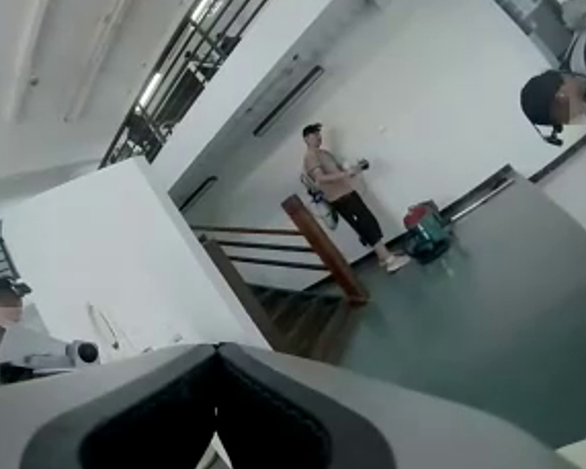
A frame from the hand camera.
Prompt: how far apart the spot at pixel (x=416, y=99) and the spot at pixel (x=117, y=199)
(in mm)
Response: That's roughly 3334 mm.

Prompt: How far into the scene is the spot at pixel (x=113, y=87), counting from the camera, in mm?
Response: 5675 mm.

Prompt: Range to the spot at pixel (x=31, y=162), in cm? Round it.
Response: It's 468 cm away.

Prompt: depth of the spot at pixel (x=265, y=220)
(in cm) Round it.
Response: Its depth is about 452 cm.

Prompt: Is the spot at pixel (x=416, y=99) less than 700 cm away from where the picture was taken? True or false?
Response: True

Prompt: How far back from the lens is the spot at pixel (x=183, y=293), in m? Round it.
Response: Roughly 1.94 m.

